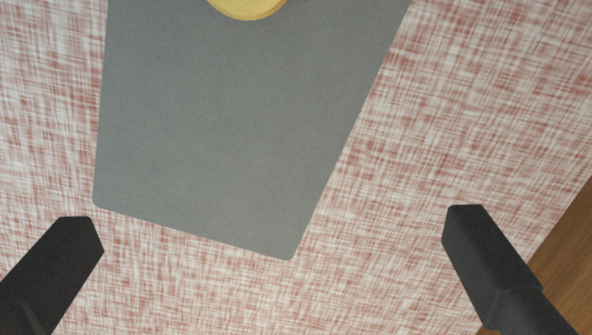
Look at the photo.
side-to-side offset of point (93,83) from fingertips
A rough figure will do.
Approximately 195 millimetres to the left.
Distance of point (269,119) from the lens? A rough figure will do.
The depth is 370 millimetres.
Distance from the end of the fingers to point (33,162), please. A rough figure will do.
About 421 millimetres.
